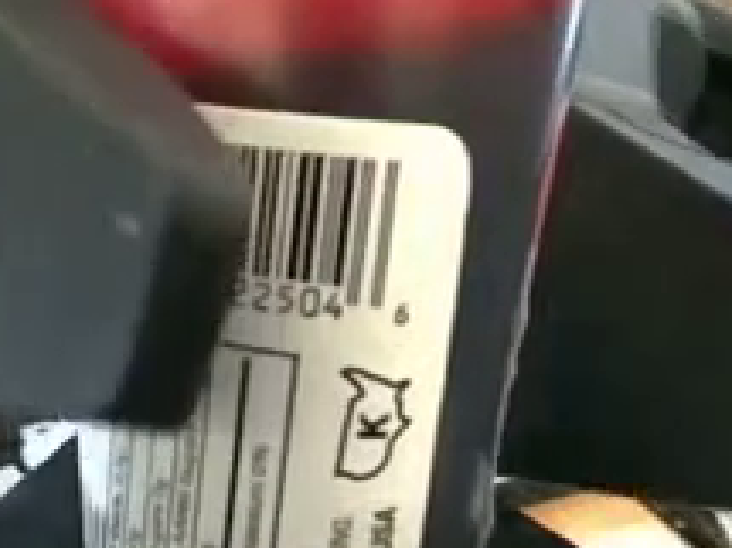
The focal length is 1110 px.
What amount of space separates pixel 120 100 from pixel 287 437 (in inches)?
0.96

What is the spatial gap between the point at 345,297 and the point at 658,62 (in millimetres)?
78

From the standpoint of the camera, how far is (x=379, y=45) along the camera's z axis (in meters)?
0.061

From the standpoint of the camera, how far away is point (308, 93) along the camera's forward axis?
2.41 inches

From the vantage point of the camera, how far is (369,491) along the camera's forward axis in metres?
0.068

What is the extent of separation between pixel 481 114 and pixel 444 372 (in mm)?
15

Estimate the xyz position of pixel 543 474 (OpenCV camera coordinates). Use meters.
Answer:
(0.014, 0.017, 0.097)

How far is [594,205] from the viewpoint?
0.093 meters

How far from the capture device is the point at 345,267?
0.064 metres

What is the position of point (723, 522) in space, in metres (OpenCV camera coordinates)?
(0.164, 0.118, 0.567)

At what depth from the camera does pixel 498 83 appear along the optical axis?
6.4 cm

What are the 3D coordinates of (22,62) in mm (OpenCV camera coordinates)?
(-18, -11, 55)

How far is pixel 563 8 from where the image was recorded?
0.220 ft

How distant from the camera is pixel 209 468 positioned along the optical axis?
67 mm

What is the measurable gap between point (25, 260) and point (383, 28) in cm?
2.3

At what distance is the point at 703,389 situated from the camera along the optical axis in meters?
0.083
